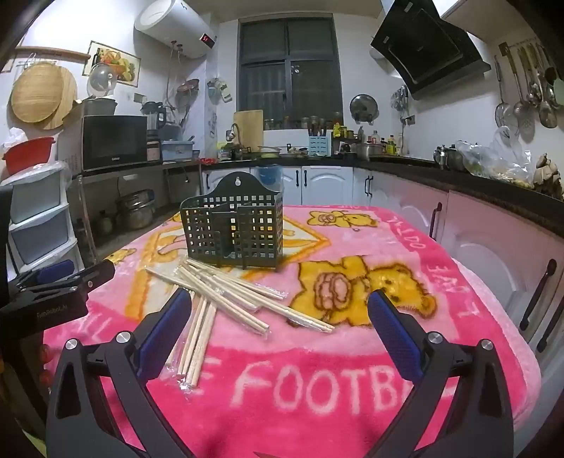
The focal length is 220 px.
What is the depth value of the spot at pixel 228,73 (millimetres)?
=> 1879 mm
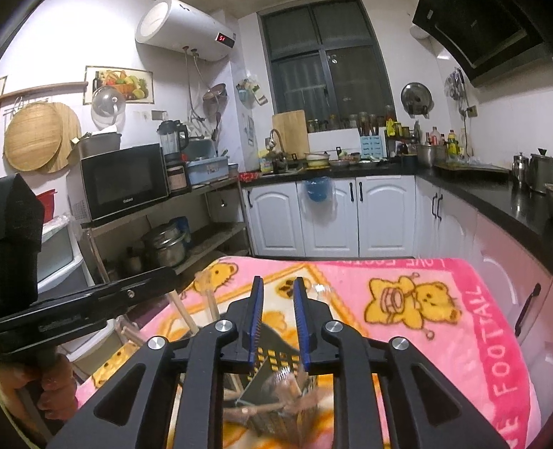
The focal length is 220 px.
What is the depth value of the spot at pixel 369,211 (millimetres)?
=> 1367 mm
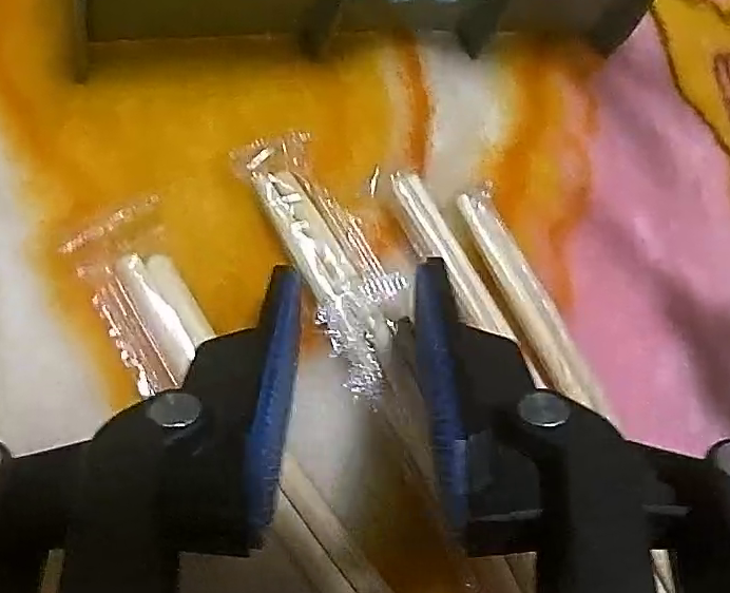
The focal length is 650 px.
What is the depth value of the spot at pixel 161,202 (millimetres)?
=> 129 mm
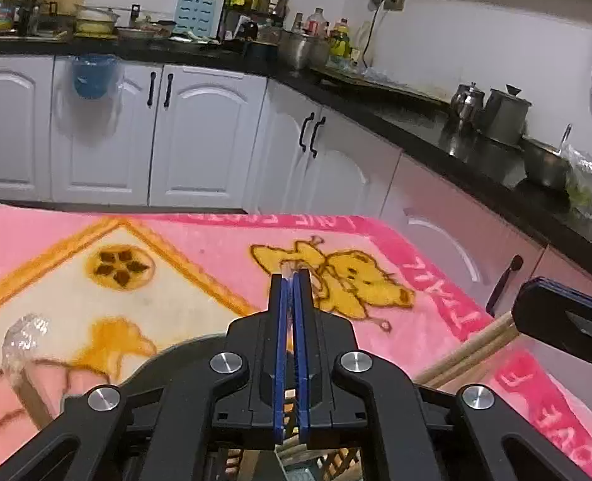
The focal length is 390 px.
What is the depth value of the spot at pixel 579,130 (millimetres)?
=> 859 mm
